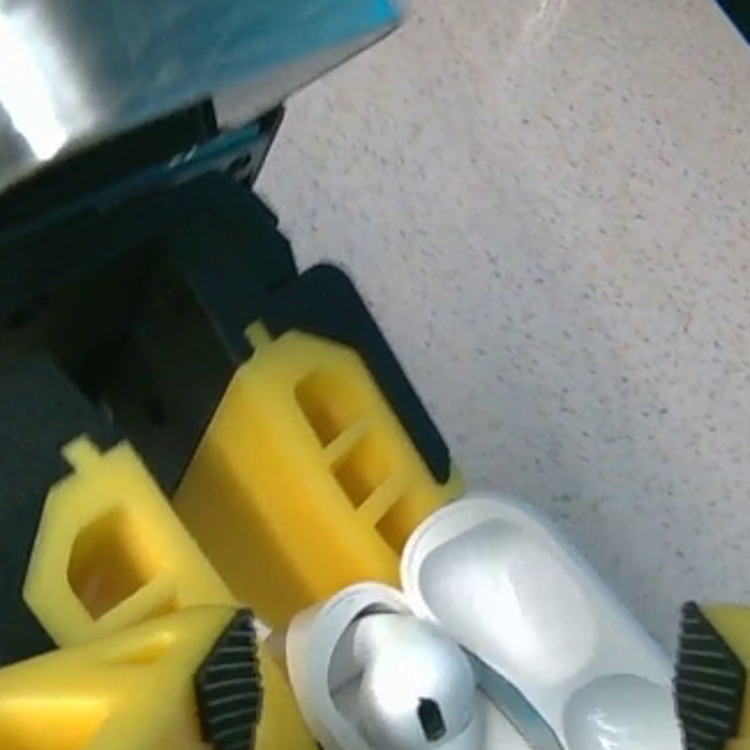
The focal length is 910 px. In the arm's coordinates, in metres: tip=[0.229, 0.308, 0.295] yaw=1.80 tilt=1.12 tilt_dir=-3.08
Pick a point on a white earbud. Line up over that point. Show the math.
White earbud: at (421, 709)
Spot straight below the gripper: (404, 701)
Gap right in the picture ≈ 0.002 m
Gap up in the picture ≈ -0.001 m
Picture right, in the arm's axes = (cos(yaw), sin(yaw)) = (cos(1.80), sin(1.80)) = (-0.227, 0.974)
Picture up, in the arm's axes = (-sin(yaw), cos(yaw)) = (-0.974, -0.227)
Move = gap right * picture right + gap up * picture up = 0.002 * (-0.227, 0.974) + (-0.001) * (-0.974, -0.227) = (0.001, 0.002) m
Goal = tip + move = (0.229, 0.308) + (0.001, 0.002) = (0.230, 0.310) m
Length of the move = sqrt(0.001^2 + 0.002^2) = 0.002 m
Already lined up (within 0.02 m)? 0.002 < 0.02, so yes
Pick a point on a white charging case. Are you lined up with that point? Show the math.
White charging case: at (488, 571)
Spot straight below the gripper: (404, 701)
Gap right in the picture ≈ 0.010 m
Gap up in the picture ≈ 0.017 m
Picture right, in the arm's axes = (cos(yaw), sin(yaw)) = (cos(1.80), sin(1.80)) = (-0.227, 0.974)
Picture up, in the arm's axes = (-sin(yaw), cos(yaw)) = (-0.974, -0.227)
Move = gap right * picture right + gap up * picture up = 0.010 * (-0.227, 0.974) + 0.017 * (-0.974, -0.227) = (-0.019, 0.006) m
Goal = tip + move = (0.229, 0.308) + (-0.019, 0.006) = (0.210, 0.314) m
Length of the move = sqrt((-0.019)^2 + 0.006^2) = 0.01992 m
Lined up (within 0.02 m)? 0.01992 < 0.02, so yes
